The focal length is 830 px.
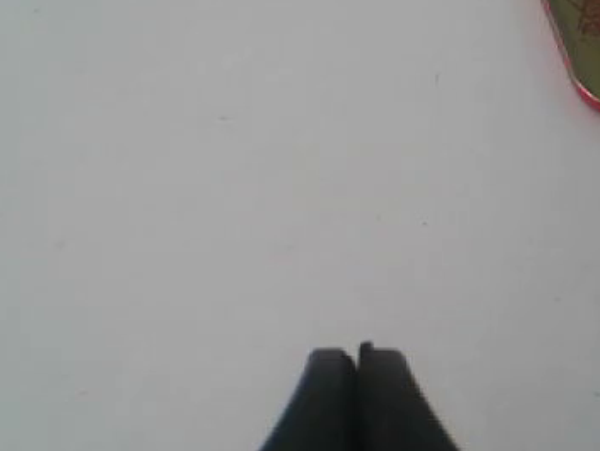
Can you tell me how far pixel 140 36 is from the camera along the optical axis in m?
0.36

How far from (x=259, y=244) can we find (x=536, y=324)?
93 mm

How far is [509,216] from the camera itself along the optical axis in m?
0.28

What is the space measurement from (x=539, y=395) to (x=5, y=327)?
161 mm

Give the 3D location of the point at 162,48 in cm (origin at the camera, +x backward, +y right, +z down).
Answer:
(-35.0, -5.7, -7.4)

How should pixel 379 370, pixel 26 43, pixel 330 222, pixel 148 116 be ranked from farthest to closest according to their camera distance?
pixel 26 43 > pixel 148 116 > pixel 330 222 > pixel 379 370

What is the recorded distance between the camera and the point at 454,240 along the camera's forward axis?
278 millimetres

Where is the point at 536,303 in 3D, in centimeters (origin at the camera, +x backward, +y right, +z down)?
(-26.1, 7.4, 2.5)

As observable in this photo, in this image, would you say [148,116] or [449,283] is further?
[148,116]

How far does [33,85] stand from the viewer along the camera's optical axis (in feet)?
1.10

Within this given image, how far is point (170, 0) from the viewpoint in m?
0.37

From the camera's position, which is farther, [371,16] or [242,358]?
[371,16]

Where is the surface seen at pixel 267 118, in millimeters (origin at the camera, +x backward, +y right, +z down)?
(-320, -12, -41)

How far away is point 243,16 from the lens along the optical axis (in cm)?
36.4

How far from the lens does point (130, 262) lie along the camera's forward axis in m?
0.28

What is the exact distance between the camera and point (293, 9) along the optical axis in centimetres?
36.5

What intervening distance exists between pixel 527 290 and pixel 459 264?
2.3cm

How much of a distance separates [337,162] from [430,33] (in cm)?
8.7

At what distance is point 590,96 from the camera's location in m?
0.31

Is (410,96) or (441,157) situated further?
(410,96)

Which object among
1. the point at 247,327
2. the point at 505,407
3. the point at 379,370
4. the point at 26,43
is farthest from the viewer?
the point at 26,43

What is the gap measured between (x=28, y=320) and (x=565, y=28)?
0.24 m

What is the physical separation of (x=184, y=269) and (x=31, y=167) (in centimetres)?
7.6
